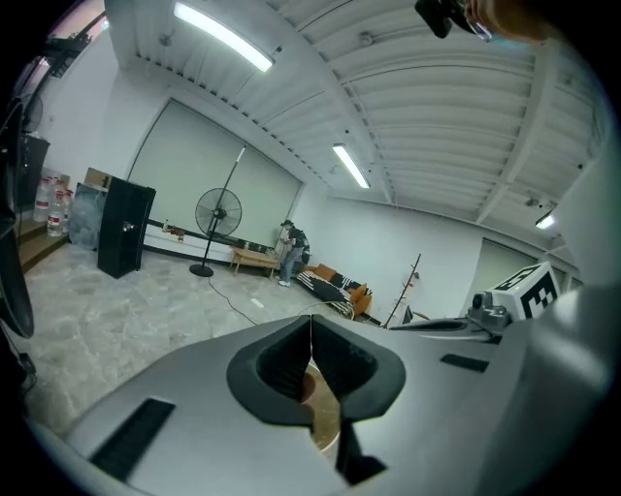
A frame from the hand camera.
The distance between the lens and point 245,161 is 2.77 metres.
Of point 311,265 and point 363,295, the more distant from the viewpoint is point 311,265.
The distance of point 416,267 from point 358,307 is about 1.52 metres.
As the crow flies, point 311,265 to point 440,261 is 3.27 metres.
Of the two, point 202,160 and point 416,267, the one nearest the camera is point 202,160.
